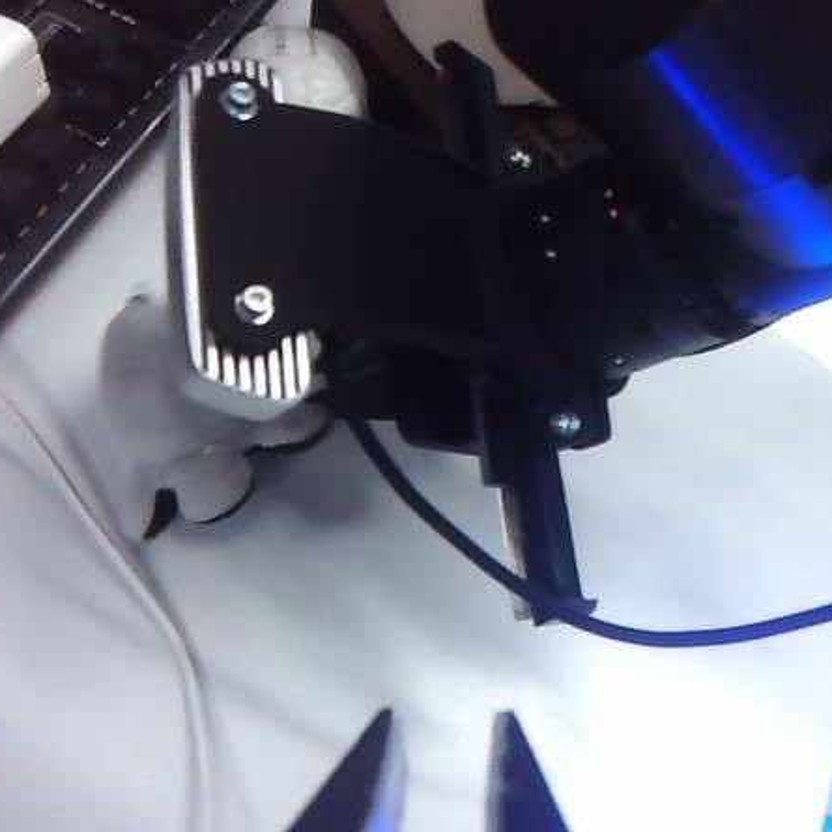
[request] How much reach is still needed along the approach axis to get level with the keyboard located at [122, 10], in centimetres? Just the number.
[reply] 31
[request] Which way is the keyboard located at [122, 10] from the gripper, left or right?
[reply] left
